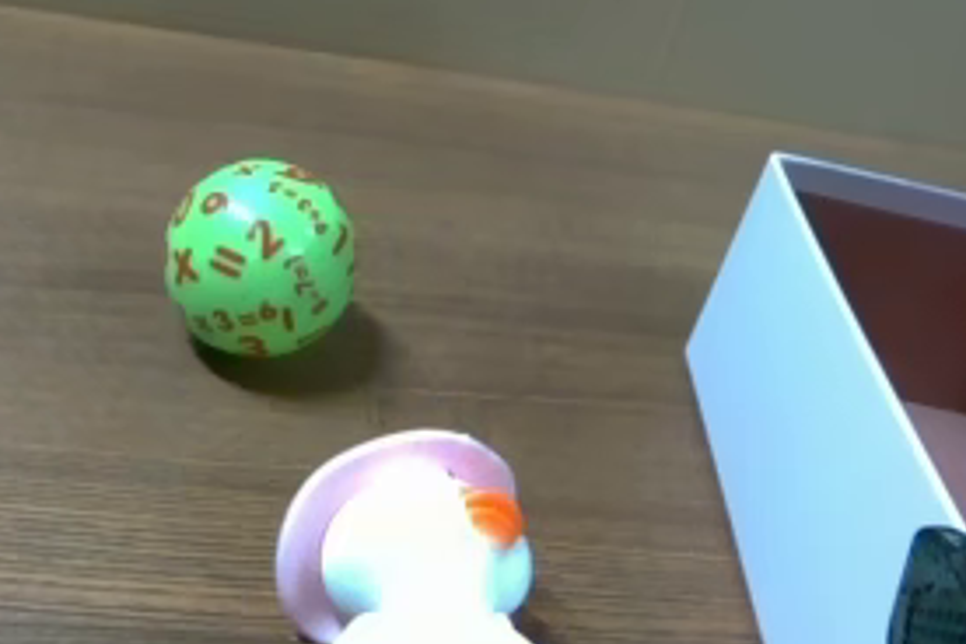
To bring the green ball to the horizontal middle of the image, push it to the right.
For the green ball to get to the pink hat, it must be dragged across the image to the right.
Along the image's vertical axis, the green ball is displaced from the pink hat in this direction: up.
